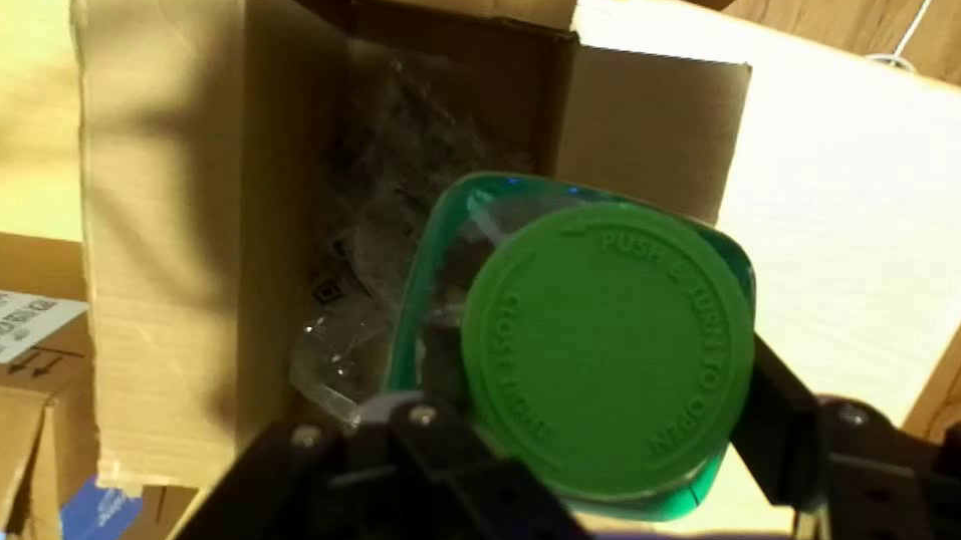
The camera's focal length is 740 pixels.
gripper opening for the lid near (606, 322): 6 cm.
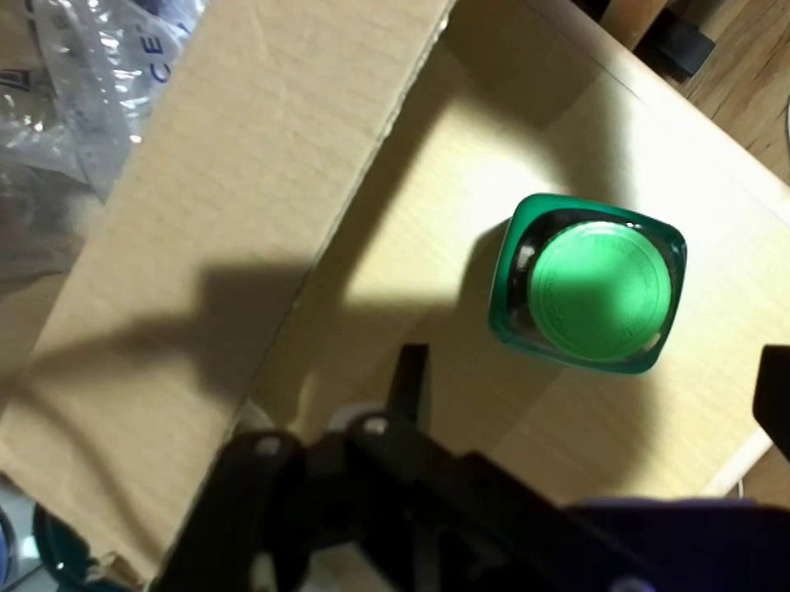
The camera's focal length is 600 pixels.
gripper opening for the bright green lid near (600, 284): 6 cm.
